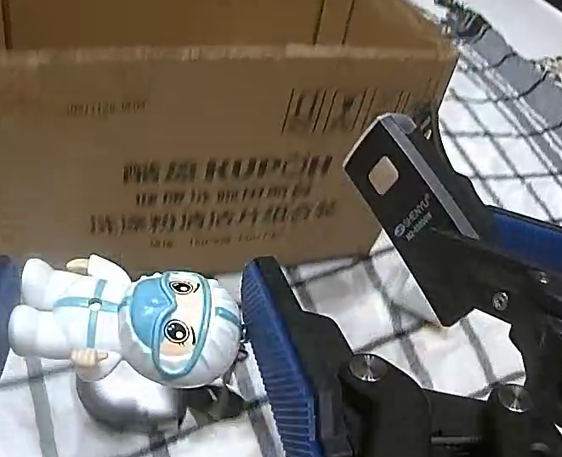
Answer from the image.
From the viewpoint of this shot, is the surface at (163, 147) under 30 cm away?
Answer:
Yes.
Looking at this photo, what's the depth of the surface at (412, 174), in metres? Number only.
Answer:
0.168
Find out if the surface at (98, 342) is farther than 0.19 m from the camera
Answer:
No.
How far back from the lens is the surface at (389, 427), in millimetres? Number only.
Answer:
77
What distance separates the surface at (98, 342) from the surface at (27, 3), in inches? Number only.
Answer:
10.1
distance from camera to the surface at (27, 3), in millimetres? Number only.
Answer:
271
